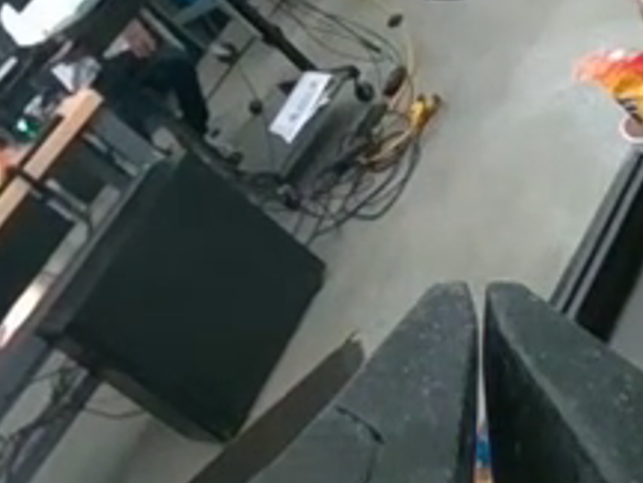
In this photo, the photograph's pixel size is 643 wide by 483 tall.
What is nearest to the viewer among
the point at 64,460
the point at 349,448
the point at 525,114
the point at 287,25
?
the point at 349,448

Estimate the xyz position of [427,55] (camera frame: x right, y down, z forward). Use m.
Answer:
(0.384, -0.673, 3.425)

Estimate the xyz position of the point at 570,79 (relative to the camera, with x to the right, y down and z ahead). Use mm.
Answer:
(680, -444, 2569)

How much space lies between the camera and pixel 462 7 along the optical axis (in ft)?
11.301

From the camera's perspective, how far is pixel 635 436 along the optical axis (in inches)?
2.71

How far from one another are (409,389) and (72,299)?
8.578 ft

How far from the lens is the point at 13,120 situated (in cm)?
300.8

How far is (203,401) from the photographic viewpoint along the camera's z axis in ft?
8.862

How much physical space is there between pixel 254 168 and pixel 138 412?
95.4 centimetres

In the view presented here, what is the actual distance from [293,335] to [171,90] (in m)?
0.996

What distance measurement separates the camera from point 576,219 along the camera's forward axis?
2149 millimetres

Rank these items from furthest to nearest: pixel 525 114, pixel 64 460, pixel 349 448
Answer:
1. pixel 64 460
2. pixel 525 114
3. pixel 349 448

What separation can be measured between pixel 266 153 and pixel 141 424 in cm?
106.4

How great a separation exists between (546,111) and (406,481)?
2573mm

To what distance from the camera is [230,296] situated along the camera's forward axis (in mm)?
2758

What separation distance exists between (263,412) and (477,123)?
3.352 ft

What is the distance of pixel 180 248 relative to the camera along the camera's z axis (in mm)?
2684

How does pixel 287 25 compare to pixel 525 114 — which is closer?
pixel 525 114

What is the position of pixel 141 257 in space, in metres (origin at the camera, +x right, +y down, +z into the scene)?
(-0.473, 0.038, 2.623)

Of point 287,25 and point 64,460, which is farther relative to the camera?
point 287,25

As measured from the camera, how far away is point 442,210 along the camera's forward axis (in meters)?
2.641

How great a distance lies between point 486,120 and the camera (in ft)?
9.096
